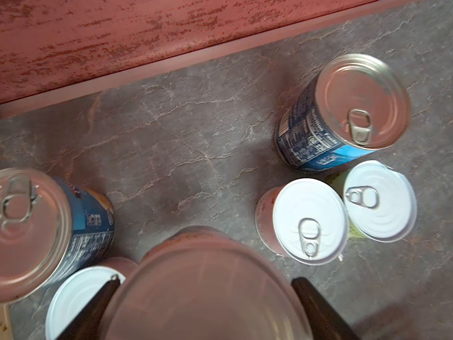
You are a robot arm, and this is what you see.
- How far away does the blue-labelled can at 349,115 sit from the point where this was shot in millimeters? Format: JSON
- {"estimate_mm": 211}
- Let's figure out how wide the blue-labelled can at 349,115 is. Answer in millimeters. Format: JSON
- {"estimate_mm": 80}
